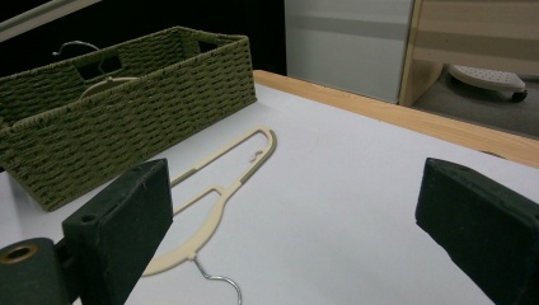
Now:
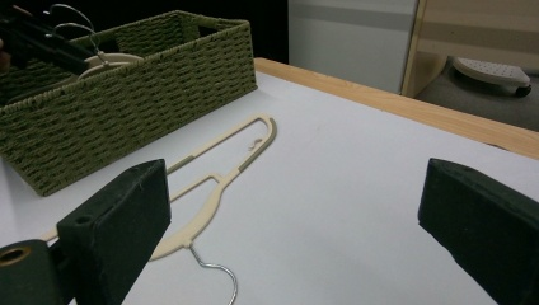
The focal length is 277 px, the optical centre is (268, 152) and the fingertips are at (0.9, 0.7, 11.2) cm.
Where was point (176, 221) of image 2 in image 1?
[179, 235]
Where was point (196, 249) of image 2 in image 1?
[200, 261]
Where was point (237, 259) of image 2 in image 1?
[240, 270]
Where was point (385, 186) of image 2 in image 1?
[384, 194]
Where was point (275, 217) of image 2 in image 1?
[277, 228]
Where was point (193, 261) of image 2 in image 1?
[198, 273]
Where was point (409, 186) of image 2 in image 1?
[408, 194]
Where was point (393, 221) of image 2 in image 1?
[393, 229]
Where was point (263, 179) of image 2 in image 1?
[265, 191]
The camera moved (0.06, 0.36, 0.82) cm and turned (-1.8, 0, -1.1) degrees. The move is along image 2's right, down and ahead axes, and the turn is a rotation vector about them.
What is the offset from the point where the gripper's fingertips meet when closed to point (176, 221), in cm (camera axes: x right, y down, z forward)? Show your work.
Same point in image 1: (179, 235)
Lens distortion: small
Corrected for the turn = (179, 235) rotated by (1.8, 0, 1.1) degrees = (178, 224)
Disparity in y = 224 - 221 = 3 px, too small to triangulate
Depth by eye: about 30.0 cm
Right of the camera: about -10.1 cm
Down from the camera: about 7.6 cm
Offset = (right, down, depth) - fingertips = (-10.1, 7.6, 30.0) - (0.9, 0.7, 11.2) = (-11.0, 6.9, 18.8) cm
Would the fingertips close on that exact spot? no
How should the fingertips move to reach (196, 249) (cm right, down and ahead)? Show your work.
Same point in image 1: (200, 261)
Lens distortion: small
Corrected for the turn = (200, 261) rotated by (1.8, 0, 1.1) degrees = (199, 250)
Disparity in x = 199 - 196 = 3 px, too small to triangulate
Depth by eye: about 27.1 cm
Right of the camera = (x - centre x) * depth / focal length = (196 - 268) * 27.1 / 277 = -7.0 cm
Down from the camera = (y - centre y) * depth / focal length = (249 - 152) * 27.1 / 277 = 9.5 cm
Offset = (right, down, depth) - fingertips = (-7.0, 9.5, 27.1) - (0.9, 0.7, 11.2) = (-7.9, 8.8, 15.9) cm
Would the fingertips close on that exact spot? no
